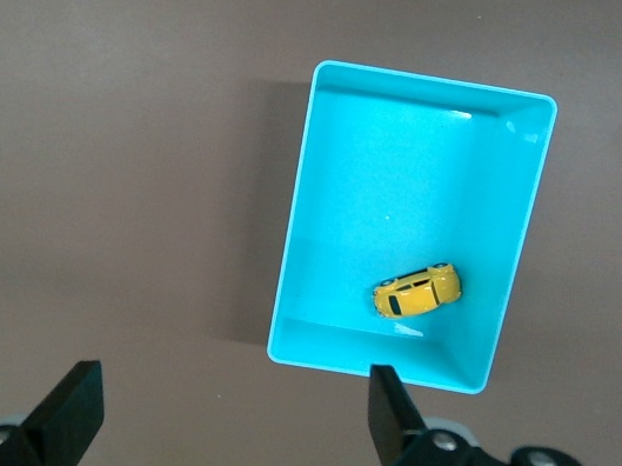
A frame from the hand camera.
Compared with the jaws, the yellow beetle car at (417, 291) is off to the right.
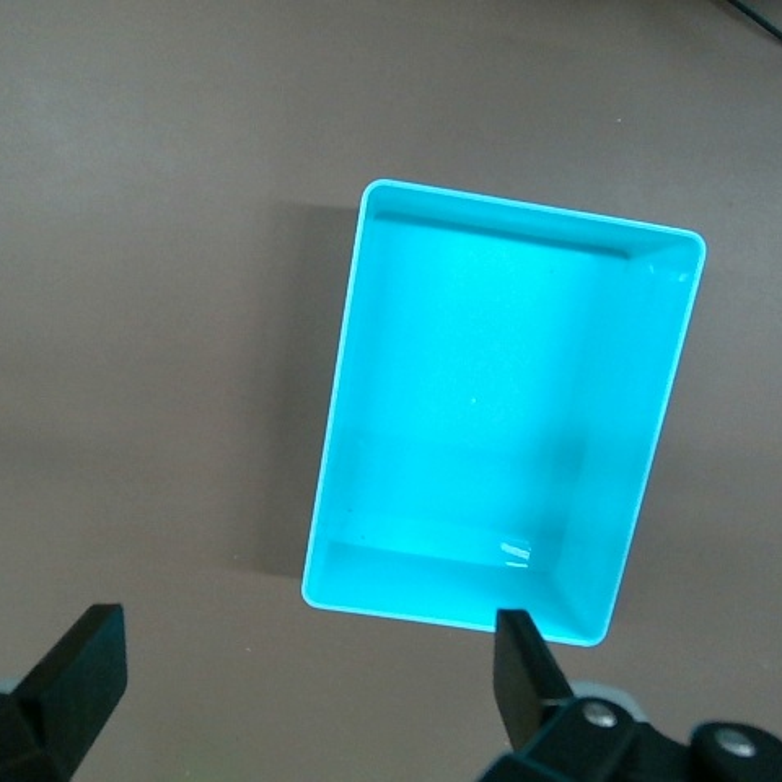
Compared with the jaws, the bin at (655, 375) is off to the right.
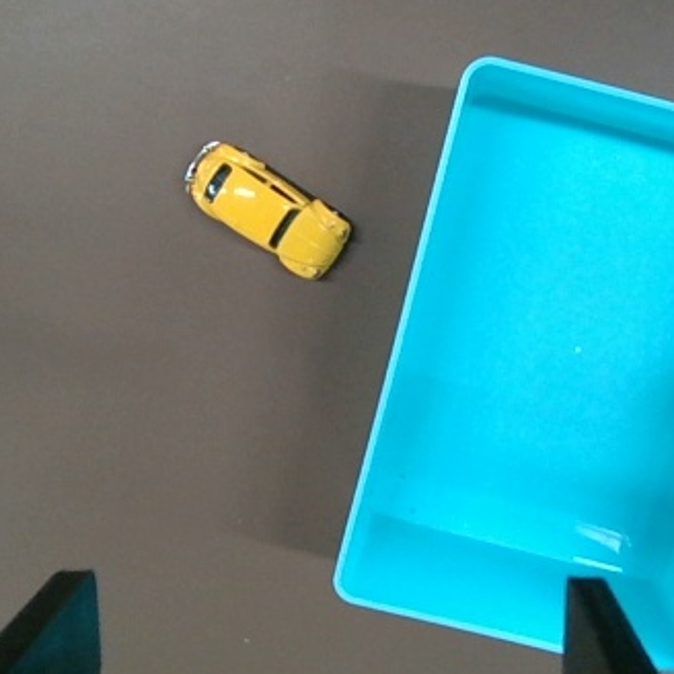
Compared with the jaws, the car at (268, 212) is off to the left.
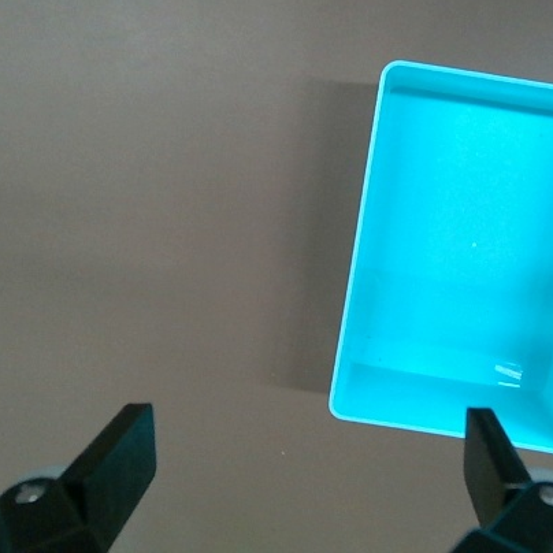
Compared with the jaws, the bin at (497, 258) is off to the right.
